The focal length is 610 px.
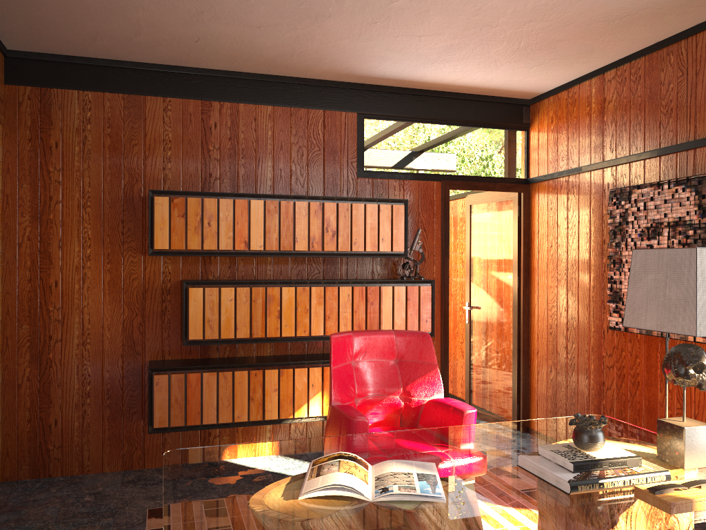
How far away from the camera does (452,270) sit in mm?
5980

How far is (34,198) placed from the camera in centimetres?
370

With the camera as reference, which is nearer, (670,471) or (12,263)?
(670,471)

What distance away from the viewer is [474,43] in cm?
351

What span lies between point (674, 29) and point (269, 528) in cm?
324

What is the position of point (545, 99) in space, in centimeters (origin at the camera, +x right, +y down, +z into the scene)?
(142, -123, 454)

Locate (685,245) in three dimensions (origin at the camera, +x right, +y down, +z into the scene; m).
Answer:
(1.77, -0.10, 3.24)

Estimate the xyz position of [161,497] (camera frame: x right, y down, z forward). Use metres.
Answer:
(-1.07, 1.30, 3.43)

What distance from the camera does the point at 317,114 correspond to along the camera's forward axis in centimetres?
422

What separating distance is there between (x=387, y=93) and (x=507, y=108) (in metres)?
0.97

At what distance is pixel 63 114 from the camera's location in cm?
375

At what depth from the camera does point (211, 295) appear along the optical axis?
12.2 ft

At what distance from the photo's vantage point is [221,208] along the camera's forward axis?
3.72 meters

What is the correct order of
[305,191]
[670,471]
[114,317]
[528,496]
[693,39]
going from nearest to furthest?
[528,496] → [670,471] → [693,39] → [114,317] → [305,191]

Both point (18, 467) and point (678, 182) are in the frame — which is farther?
point (18, 467)

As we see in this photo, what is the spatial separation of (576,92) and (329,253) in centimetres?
203

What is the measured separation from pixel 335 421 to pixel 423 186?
7.17 ft

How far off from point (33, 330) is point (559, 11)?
3.47 m

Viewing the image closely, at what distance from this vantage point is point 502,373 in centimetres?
493

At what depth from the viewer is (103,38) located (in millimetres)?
3460

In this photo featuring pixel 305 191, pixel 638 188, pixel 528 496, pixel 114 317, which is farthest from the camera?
pixel 305 191

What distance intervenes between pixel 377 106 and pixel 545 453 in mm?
2950

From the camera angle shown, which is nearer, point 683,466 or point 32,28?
point 683,466
